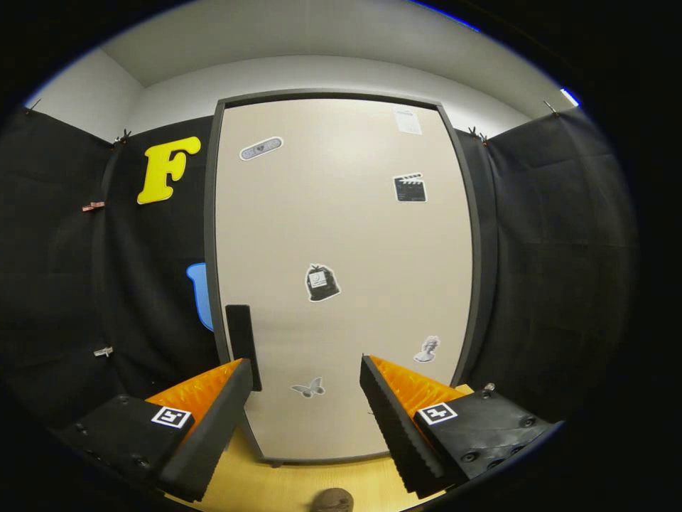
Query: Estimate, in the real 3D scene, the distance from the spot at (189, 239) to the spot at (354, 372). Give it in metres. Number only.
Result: 0.698
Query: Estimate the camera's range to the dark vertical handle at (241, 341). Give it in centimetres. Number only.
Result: 26.5
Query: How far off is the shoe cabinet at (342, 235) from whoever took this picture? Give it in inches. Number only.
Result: 10.9
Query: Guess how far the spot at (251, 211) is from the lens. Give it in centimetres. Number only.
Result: 26.8
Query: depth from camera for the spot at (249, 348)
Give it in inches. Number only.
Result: 10.4
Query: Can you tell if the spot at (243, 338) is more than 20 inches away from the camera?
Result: no
